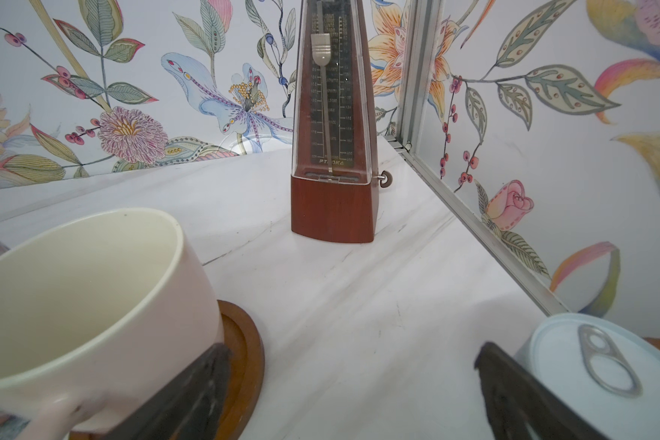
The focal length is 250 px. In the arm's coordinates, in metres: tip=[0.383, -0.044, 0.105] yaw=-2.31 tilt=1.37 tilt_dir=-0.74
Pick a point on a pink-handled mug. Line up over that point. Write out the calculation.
Pink-handled mug: at (111, 313)
Where the gripper would land: (348, 433)
Gap right in the image ~ -0.140 m
Gap up in the image ~ 0.042 m
Image right, in the arm's axes = (cos(yaw), sin(yaw)) = (cos(-2.31), sin(-2.31)) = (-0.674, -0.739)
Image up, in the arm's axes = (-sin(yaw), cos(yaw)) = (0.739, -0.674)
Move = gap right * image right + gap up * image up = -0.140 * (-0.674, -0.739) + 0.042 * (0.739, -0.674) = (0.125, 0.075) m
New position = tip + move = (0.383, -0.044) + (0.125, 0.075) = (0.508, 0.031) m
Distance to move = sqrt(0.125**2 + 0.075**2) = 0.146 m
Already lined up (within 0.02 m)? 0.146 >= 0.02, so no
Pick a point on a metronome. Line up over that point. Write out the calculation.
Metronome: at (336, 179)
Where the gripper would land: (348, 433)
Gap right in the image ~ -0.009 m
Gap up in the image ~ 0.165 m
Image right, in the arm's axes = (cos(yaw), sin(yaw)) = (cos(-2.31), sin(-2.31)) = (-0.674, -0.739)
Image up, in the arm's axes = (-sin(yaw), cos(yaw)) = (0.739, -0.674)
Move = gap right * image right + gap up * image up = -0.009 * (-0.674, -0.739) + 0.165 * (0.739, -0.674) = (0.128, -0.105) m
New position = tip + move = (0.383, -0.044) + (0.128, -0.105) = (0.511, -0.149) m
Distance to move = sqrt(0.128**2 + (-0.105)**2) = 0.166 m
Already lined up (within 0.02 m)? 0.166 >= 0.02, so no
